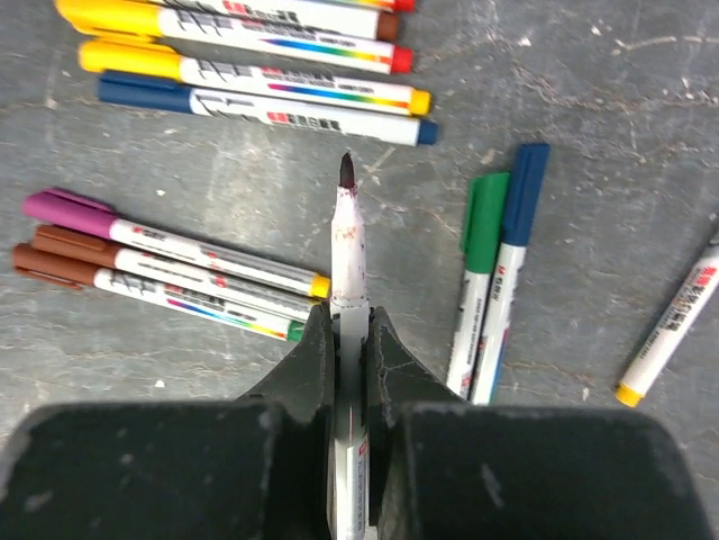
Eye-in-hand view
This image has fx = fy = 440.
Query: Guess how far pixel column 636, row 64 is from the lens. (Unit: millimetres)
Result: 168 mm
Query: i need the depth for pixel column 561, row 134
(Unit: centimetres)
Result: 17.7 cm
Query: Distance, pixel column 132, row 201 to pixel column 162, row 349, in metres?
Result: 0.073 m
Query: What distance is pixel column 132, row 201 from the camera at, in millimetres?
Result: 199 mm
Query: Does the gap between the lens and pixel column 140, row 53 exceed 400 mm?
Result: no
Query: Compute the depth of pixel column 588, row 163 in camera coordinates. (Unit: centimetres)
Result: 17.8 cm
